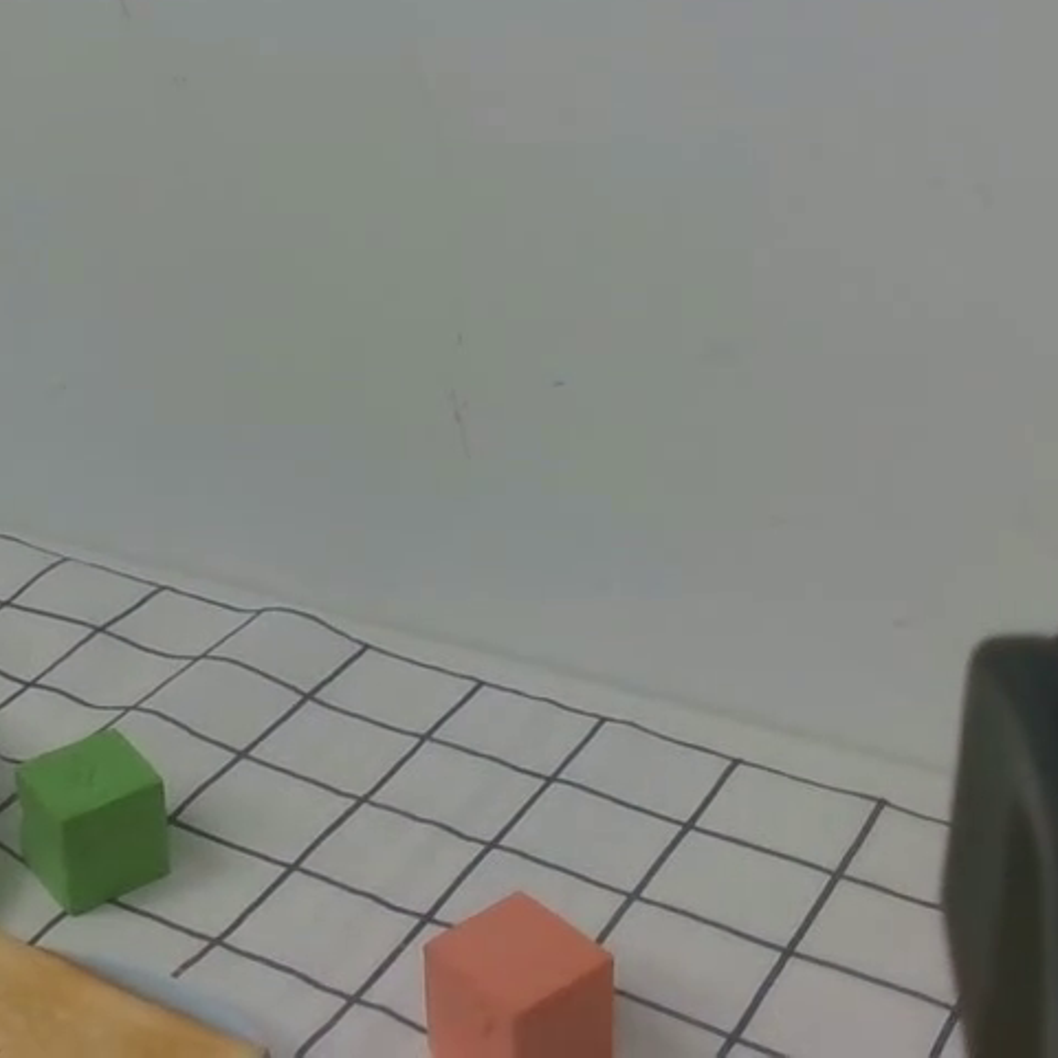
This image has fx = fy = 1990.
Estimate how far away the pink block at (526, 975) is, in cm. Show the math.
Physical span ≈ 4.9 cm
Endpoints: (425, 975), (612, 975)
Span in the image = 612 − 425 = 187 px
Distance = focal length × physical span ÷ span in the image = 1990 × 4.9 ÷ 187 = 52.1 cm
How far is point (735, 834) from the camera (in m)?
0.629
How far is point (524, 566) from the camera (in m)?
0.705
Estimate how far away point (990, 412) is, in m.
0.596
